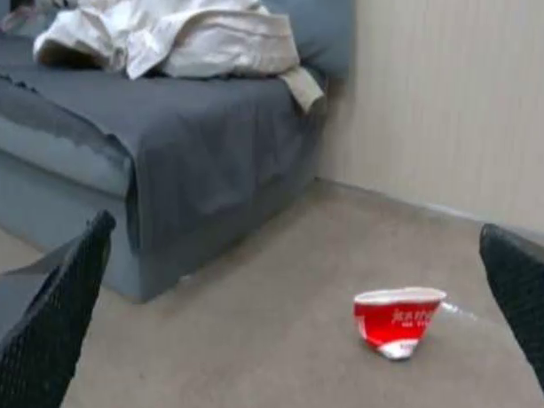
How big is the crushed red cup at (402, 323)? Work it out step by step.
Physical size ≈ 12.7 cm
Opposite edges: (356, 323), (429, 323)
Size in pixels = 429 − 356 = 73 px
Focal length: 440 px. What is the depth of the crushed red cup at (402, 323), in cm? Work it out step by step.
Depth = focal length × physical size ÷ size in pixels = 440 × 12.7 ÷ 73 = 76.5 cm
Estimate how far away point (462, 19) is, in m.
1.088
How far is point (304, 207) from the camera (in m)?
1.250
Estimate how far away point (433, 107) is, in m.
1.180
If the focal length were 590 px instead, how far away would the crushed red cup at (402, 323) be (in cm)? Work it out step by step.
Depth = focal length × physical size ÷ size in pixels = 590 × 12.7 ÷ 73 = 102.6 cm
